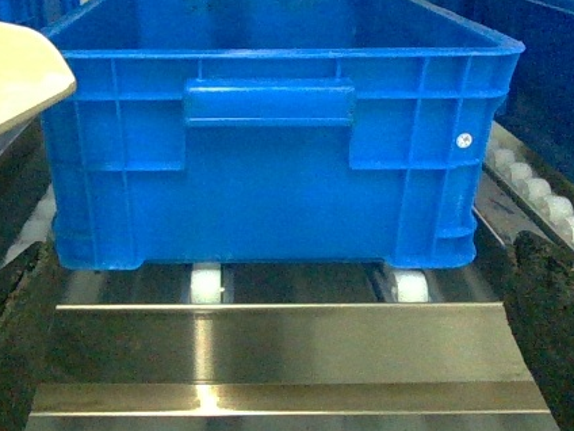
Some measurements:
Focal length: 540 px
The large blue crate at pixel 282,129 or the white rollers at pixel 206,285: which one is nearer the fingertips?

The large blue crate

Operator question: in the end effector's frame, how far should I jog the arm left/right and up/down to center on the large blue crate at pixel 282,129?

0.024 m right and 0.090 m down

